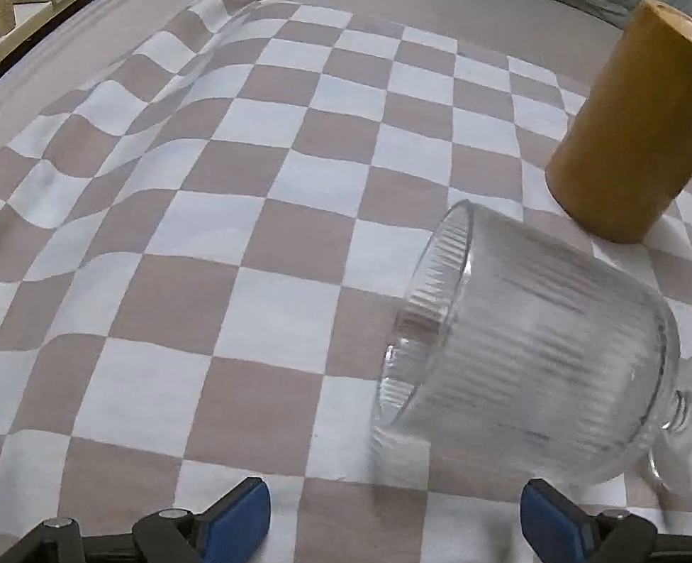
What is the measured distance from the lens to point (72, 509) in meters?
0.142

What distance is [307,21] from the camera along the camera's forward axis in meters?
0.346

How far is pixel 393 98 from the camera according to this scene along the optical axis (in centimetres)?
29.7

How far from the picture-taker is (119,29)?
40.7cm

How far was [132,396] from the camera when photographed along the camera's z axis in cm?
16.4

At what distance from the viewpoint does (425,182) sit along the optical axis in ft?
0.832

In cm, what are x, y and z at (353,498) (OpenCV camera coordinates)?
(0.2, 6.7, 15.6)

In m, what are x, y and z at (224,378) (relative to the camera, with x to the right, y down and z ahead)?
(-0.041, 0.032, 0.174)

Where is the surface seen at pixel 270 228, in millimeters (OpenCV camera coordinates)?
(-31, -22, 216)

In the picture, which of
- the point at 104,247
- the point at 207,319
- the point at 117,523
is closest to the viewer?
the point at 117,523

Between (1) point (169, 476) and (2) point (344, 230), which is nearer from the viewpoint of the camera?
(1) point (169, 476)

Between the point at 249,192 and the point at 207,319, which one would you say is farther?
the point at 249,192

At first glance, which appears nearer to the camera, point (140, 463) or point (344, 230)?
point (140, 463)

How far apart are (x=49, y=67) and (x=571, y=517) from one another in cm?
45.3

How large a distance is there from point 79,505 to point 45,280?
0.115 metres

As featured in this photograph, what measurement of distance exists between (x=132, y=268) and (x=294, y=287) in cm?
6.4

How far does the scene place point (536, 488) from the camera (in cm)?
12.7

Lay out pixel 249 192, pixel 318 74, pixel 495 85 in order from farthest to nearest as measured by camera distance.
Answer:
pixel 495 85 > pixel 318 74 > pixel 249 192

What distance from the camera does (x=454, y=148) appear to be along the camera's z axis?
27.7 centimetres

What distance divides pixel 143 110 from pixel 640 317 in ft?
1.000

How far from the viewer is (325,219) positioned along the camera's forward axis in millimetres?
225

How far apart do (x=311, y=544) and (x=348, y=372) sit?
0.061 meters

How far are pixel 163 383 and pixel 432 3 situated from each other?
591 mm
